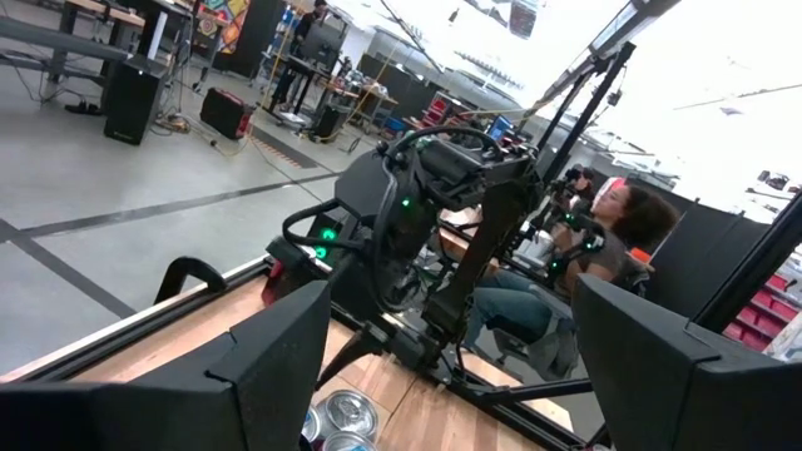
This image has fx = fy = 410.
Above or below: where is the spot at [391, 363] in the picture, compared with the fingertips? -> Below.
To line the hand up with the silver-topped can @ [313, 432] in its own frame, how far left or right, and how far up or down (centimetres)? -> Left: 8.3 cm, then down: 21.0 cm.
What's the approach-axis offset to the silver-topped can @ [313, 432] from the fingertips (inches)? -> 6.0 in.
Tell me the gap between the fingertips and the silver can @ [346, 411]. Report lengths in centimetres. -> 31.4 cm.
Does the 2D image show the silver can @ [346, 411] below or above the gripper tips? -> Below.
